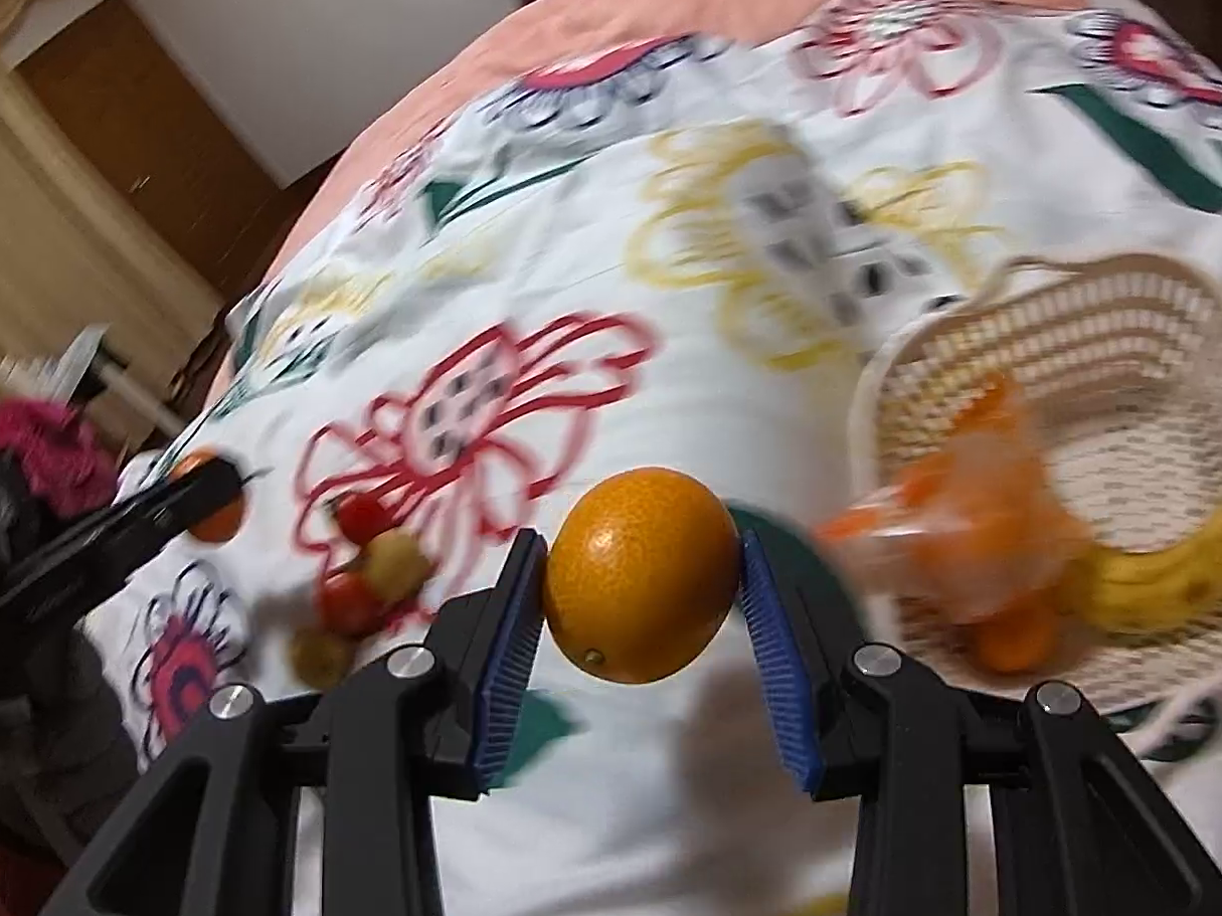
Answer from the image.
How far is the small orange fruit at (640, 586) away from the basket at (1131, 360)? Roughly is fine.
0.25 m
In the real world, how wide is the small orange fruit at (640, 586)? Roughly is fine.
0.04 m
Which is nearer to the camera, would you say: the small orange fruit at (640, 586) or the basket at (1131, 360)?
the small orange fruit
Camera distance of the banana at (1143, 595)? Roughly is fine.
0.16 m
